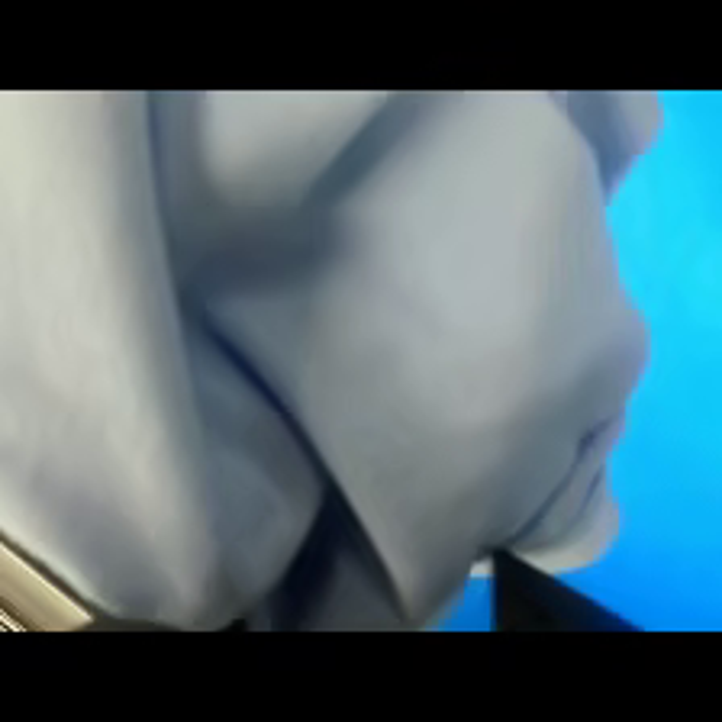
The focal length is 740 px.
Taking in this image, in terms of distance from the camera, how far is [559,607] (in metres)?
0.125

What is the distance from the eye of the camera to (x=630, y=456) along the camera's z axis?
0.181 metres

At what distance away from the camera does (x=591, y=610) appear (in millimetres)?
125

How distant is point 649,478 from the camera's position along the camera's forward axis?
0.181 meters

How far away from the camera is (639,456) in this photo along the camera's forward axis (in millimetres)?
180
